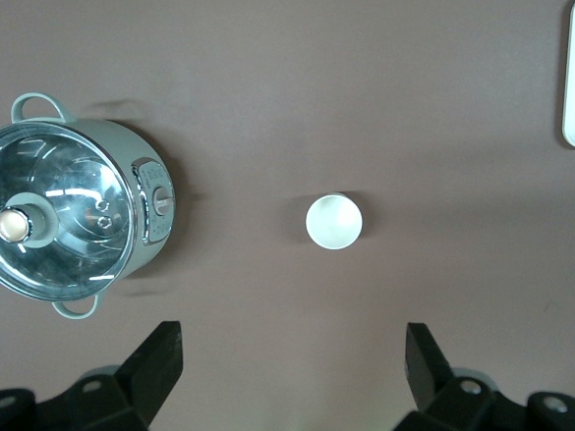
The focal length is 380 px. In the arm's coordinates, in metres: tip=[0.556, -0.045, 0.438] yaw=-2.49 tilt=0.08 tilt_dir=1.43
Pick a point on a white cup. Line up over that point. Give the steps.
White cup: at (332, 219)
Spot straight below the gripper: (327, 201)
Gap right in the picture ≈ 0.007 m
Gap up in the picture ≈ -0.027 m
Picture right, in the arm's axes = (cos(yaw), sin(yaw)) = (cos(-2.49), sin(-2.49)) = (-0.795, -0.606)
Picture up, in the arm's axes = (-sin(yaw), cos(yaw)) = (0.606, -0.795)
Move = gap right × picture right + gap up × picture up = 0.007 × (-0.795, -0.606) + (-0.027) × (0.606, -0.795) = (-0.022, 0.017) m
New position = tip + move = (0.556, -0.045) + (-0.022, 0.017) = (0.534, -0.028) m
Distance to move = √((-0.022)² + 0.017²) = 0.028 m
Lined up to begin with (within 0.02 m)? 0.028 ≥ 0.02, so no
